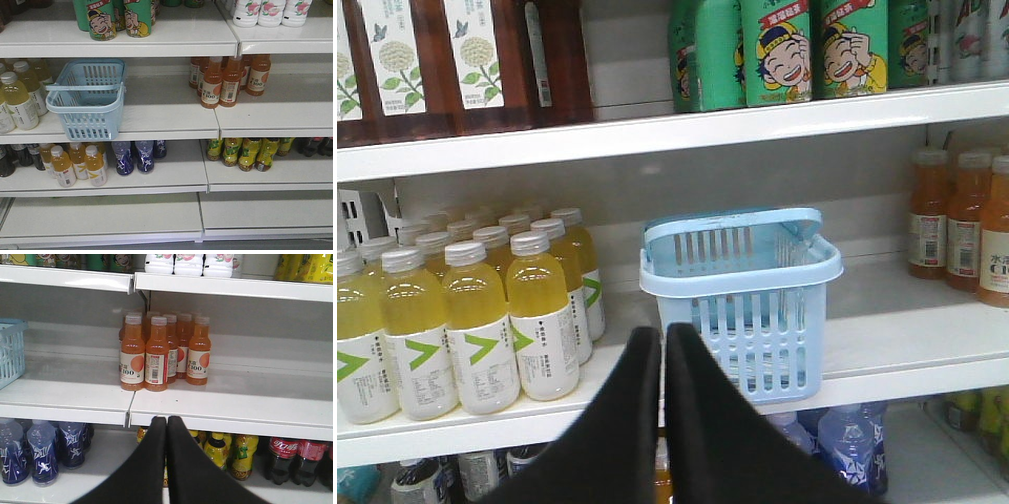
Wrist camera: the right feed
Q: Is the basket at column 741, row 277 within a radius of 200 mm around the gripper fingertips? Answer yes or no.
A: no
